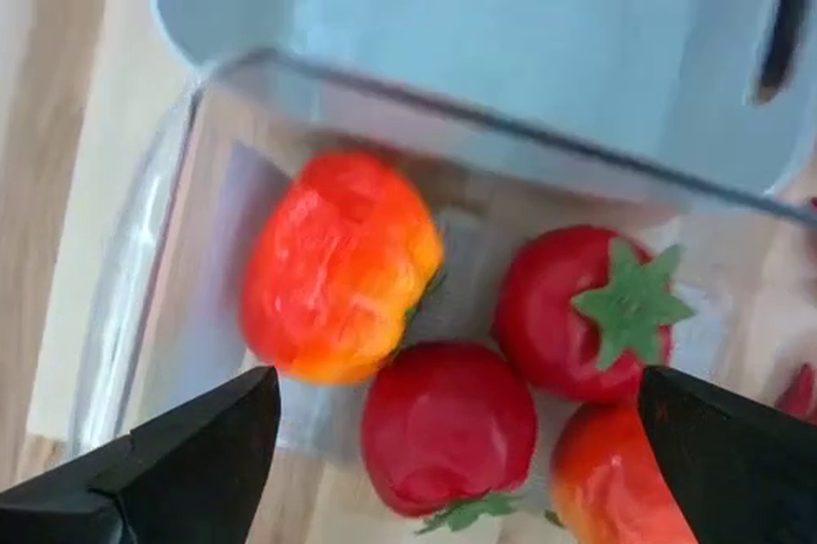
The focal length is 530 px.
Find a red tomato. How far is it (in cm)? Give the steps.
Pixel: (447, 413)
Edges: (363, 448), (529, 397)
Size in pixels = sqrt((529 - 363)^2 + (448 - 397)^2) = 174 px
Physical size: about 6.0 cm
Depth = focal length * physical size / size in pixels = 530 * 6.0 / 174 = 18.3 cm
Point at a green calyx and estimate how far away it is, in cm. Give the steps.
Pixel: (630, 306)
Edges: (619, 239), (642, 359)
Size in pixels = sqrt((642 - 619)^2 + (359 - 239)^2) = 122 px
Physical size: about 4.0 cm
Depth = focal length * physical size / size in pixels = 530 * 4.0 / 122 = 17.4 cm
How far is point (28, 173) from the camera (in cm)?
22.1
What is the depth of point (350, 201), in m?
0.165
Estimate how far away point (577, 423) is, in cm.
20.3
